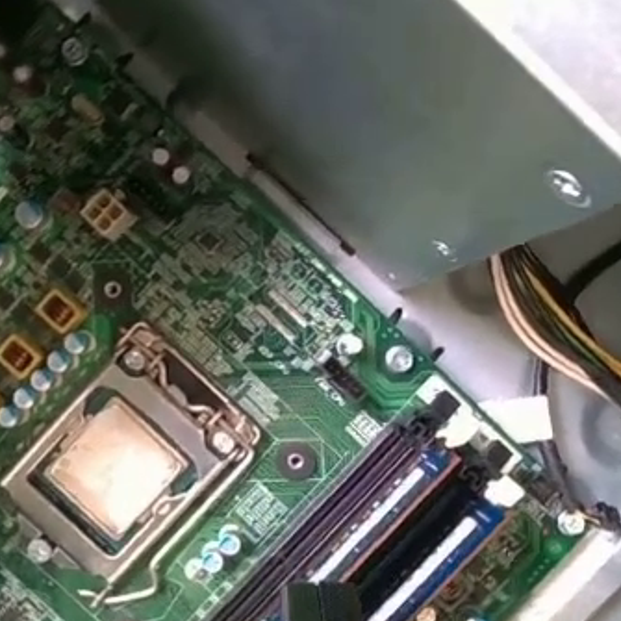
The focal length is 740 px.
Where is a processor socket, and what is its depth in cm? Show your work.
Pixel: (119, 479)
Edges: (55, 542), (207, 379)
Apparent span = √((207 - 55)² + (542 - 379)²) = 223 px
Physical span ≈ 6.7 cm
Depth = focal length × physical span / apparent span = 740 × 6.7 / 223 = 22.2 cm
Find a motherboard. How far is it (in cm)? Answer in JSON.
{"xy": [78, 406], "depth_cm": 21.7}
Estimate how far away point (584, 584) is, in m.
0.229
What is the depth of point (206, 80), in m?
0.195
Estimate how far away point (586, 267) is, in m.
0.226
